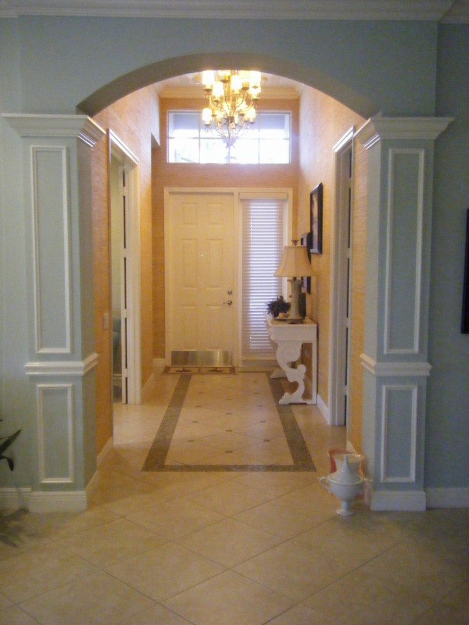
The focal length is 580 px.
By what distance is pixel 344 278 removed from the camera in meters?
4.96

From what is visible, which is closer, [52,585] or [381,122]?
[52,585]

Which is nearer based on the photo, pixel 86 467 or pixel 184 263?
pixel 86 467

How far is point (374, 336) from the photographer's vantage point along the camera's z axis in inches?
132

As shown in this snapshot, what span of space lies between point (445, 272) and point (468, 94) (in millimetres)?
1026

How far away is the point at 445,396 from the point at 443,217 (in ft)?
3.46

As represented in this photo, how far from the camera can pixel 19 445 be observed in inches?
134

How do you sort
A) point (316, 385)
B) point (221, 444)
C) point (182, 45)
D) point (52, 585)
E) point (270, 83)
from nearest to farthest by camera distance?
1. point (52, 585)
2. point (182, 45)
3. point (221, 444)
4. point (316, 385)
5. point (270, 83)

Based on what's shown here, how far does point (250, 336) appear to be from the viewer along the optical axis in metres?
7.72

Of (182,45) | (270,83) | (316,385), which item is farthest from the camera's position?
(270,83)

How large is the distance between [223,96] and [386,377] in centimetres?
340

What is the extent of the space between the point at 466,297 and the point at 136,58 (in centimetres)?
230

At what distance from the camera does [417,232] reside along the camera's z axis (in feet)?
10.7

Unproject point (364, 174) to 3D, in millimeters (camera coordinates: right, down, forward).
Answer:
(871, -924, 3889)

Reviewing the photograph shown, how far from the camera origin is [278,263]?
7.63 m

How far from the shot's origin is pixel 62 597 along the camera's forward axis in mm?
2539

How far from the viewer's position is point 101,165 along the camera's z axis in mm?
4188

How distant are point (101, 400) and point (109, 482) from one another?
0.57 m

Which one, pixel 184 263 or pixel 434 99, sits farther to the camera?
pixel 184 263

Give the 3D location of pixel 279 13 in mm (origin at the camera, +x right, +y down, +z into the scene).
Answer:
(241, -1615, 3129)

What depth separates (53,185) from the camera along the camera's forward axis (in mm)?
3232

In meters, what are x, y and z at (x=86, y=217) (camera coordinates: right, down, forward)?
(-0.88, -0.57, 3.44)

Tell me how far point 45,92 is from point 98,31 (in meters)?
0.44
